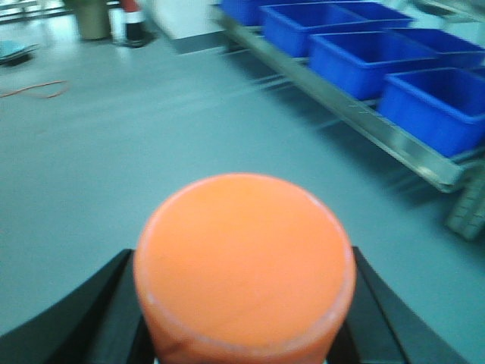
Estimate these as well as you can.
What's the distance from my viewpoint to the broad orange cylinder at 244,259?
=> approx. 9 cm
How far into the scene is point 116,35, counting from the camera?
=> approx. 270 cm
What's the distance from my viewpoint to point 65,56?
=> approx. 255 cm
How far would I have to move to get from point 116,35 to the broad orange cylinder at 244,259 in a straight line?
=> approx. 290 cm
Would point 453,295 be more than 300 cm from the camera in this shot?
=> no
